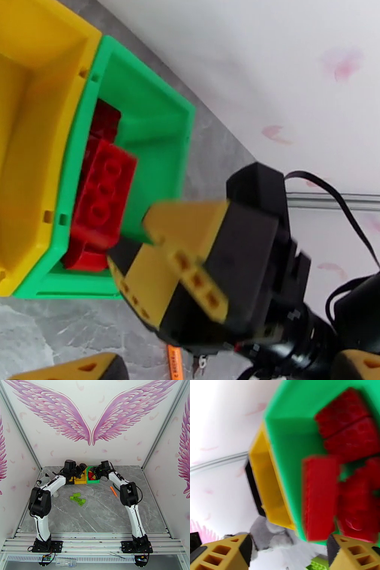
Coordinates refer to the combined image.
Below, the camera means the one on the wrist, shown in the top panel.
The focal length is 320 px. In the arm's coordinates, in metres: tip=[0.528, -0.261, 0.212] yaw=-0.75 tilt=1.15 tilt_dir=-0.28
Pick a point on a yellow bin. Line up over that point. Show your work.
Yellow bin: pixel (7, 227)
Spot straight below the gripper: (16, 284)
Offset right in the picture ≈ 0.003 m
Offset up in the picture ≈ 0.035 m
Picture right, in the arm's axes = (cos(yaw), sin(yaw)) = (cos(-0.75), sin(-0.75)) = (0.732, -0.682)
Picture up, in the arm's axes = (-sin(yaw), cos(yaw)) = (0.682, 0.732)
Move = offset right * picture right + offset up * picture up = 0.003 * (0.732, -0.682) + 0.035 * (0.682, 0.732) = (0.026, 0.024) m
Target = tip + move = (0.528, -0.261) + (0.026, 0.024) = (0.554, -0.237) m
Distance to move = sqrt(0.026^2 + 0.024^2) = 0.035 m
Lined up before the move (within 0.02 m)? 0.035 >= 0.02, so no
